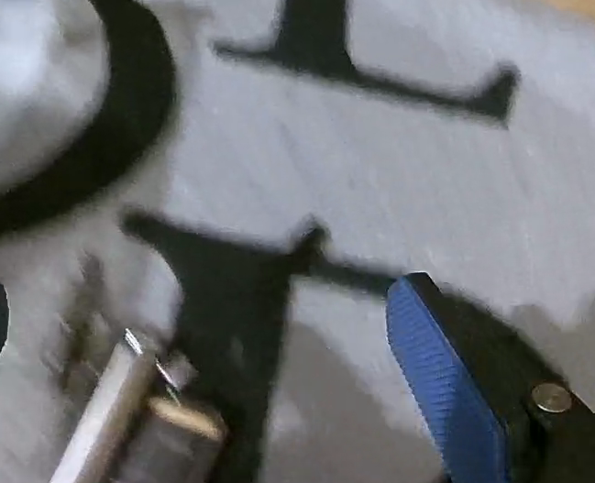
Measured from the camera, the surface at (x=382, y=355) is 8 in away.
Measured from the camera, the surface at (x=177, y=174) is 9 in away.
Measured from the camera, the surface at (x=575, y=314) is 9 in away.
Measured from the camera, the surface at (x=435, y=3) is 13 in away.
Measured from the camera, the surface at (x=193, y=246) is 8 in away.
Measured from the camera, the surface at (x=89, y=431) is 6 in away.
